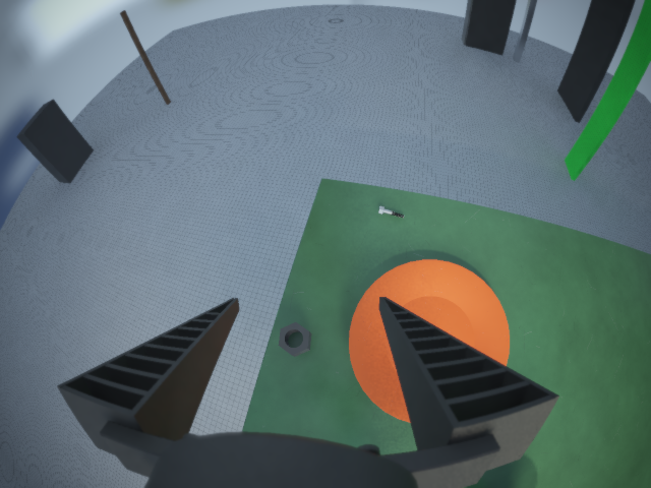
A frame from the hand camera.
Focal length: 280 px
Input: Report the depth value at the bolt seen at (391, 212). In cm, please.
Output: 35.8 centimeters
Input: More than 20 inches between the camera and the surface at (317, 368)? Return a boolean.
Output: false
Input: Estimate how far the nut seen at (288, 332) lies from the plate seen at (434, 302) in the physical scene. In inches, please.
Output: 6.6 inches
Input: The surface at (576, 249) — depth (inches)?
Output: 12.1 inches
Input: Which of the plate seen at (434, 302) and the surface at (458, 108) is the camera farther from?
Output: the surface at (458, 108)
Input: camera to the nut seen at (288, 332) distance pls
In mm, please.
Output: 294 millimeters
